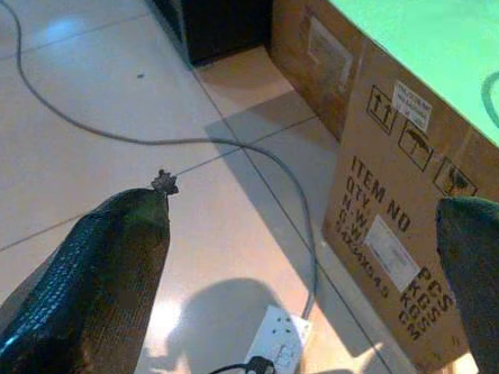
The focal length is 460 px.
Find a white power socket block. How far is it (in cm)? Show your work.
Position in the image: (283, 333)
Edge pixels: (252, 345), (298, 365)
Size in pixels = √((298 − 252)² + (365 − 345)²) = 50 px
Real size ≈ 7.7 cm
Distance from the camera = focal length × real size / size in pixels = 460 × 7.7 / 50 = 70.8 cm
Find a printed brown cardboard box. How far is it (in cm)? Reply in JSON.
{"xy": [411, 153], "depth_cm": 50.9}
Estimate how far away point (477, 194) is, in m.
0.438
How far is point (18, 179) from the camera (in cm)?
88.1
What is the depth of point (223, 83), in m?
1.047
